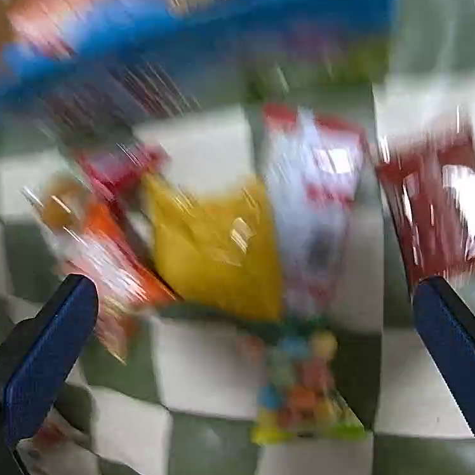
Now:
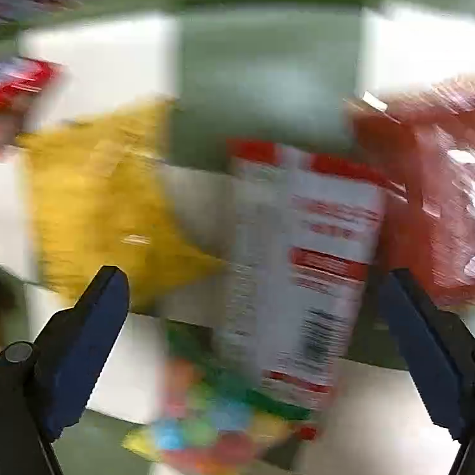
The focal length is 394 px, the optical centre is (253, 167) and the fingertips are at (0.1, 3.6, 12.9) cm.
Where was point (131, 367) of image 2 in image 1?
[241, 375]
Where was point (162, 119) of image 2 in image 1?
[248, 186]
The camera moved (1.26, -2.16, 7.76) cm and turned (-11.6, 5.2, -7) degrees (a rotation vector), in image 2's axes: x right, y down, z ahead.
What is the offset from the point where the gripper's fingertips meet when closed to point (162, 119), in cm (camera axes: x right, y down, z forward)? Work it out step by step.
Same point in image 1: (248, 186)
Lens distortion: small
With the camera's turn undone = (248, 186) rotated by (11.6, -5.2, 7) degrees = (214, 103)
Parallax in x = 214 - 162 = 52 px
Pixels from centre = 214 - 253 = -39 px
Depth = (focal length * move right - pixels from centre * move ahead) / parallax = (394 * 1.26 - (-39) * 7.76) / 52 = (496.44 - (-302.64)) / 52 = 799.08 / 52 = 15.4 cm
Right of the camera ~ -3.7 cm
Down from the camera ~ -2.0 cm
Offset = (right, down, depth) - fingertips = (-3.7, -2.0, 15.4) - (0.1, 3.6, 12.9) = (-3.8, -5.6, 2.5) cm
Would closing now pinch that exact spot? no
